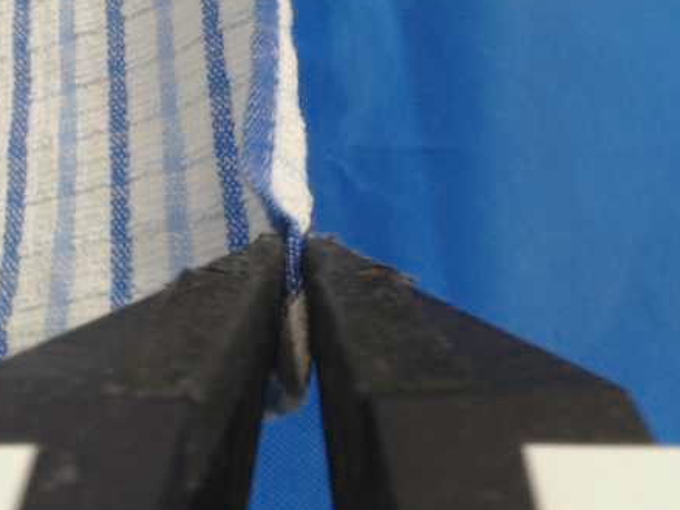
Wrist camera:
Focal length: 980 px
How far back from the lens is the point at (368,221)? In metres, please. 0.232 meters
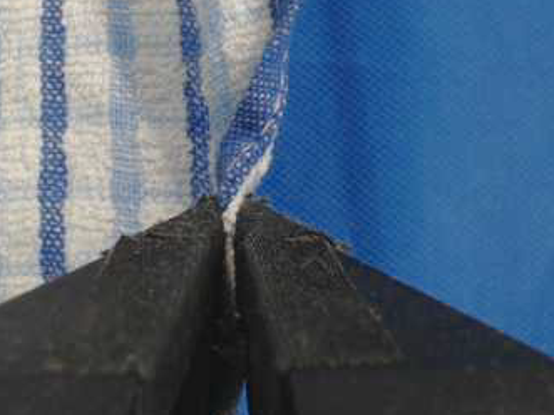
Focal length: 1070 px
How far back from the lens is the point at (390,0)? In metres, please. 0.202 meters
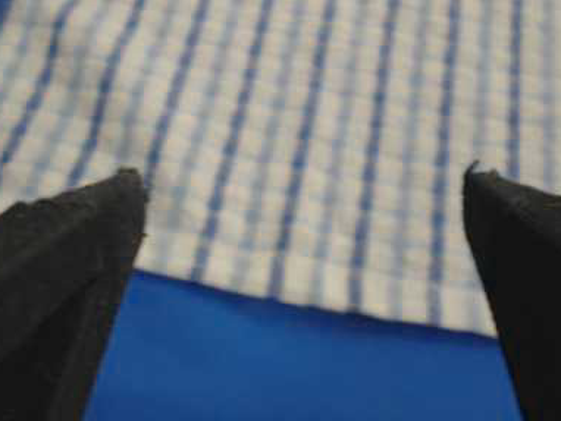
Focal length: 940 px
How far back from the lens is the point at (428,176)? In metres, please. 0.342 meters
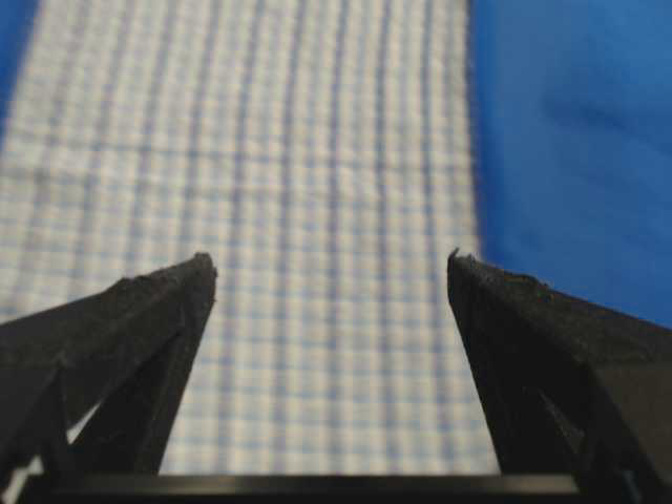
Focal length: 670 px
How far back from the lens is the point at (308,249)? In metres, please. 0.353 meters
